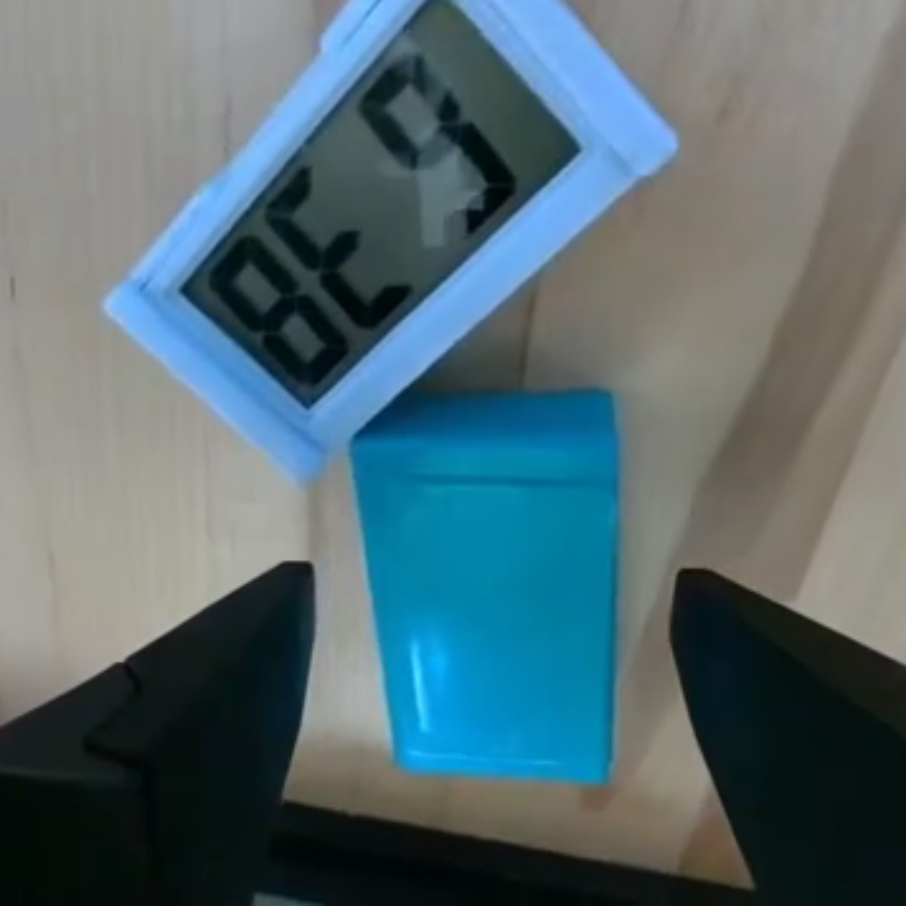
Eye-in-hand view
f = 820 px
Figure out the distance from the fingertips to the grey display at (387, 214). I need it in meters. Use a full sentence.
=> Measured at the fingertips, my distance to the grey display at (387, 214) is 0.051 m.
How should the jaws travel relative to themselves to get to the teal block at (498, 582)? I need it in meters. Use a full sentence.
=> The end effector reaches the teal block at (498, 582) with its fingertips after moving 0.001 m right, 0.004 m up and 0.002 m back.
